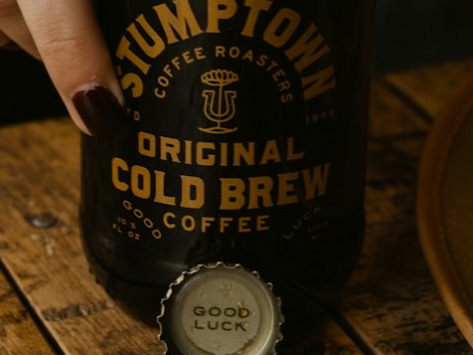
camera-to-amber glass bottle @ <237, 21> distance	52 centimeters
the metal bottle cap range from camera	55 centimeters
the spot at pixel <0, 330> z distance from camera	58 centimeters
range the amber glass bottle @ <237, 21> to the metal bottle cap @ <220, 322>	8 centimeters
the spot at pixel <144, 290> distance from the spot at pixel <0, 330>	4 centimeters
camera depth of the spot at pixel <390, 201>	64 centimeters
